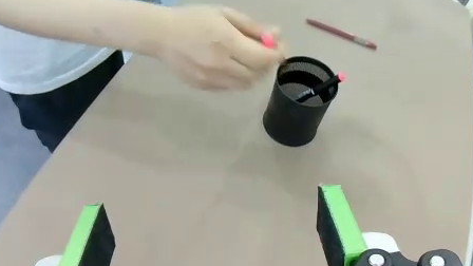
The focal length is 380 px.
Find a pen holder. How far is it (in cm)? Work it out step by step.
Position in the image: (291, 122)
Opposite edges: (277, 141), (317, 61)
Apparent span = √((317 - 277)² + (141 - 61)²) = 89 px
True span ≈ 12.4 cm
Depth = focal length · true span / apparent span = 380 · 12.4 / 89 = 52.9 cm
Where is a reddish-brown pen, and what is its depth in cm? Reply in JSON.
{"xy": [313, 22], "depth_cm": 69.2}
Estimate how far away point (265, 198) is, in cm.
48.7
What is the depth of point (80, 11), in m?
0.388
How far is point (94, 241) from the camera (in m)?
0.124
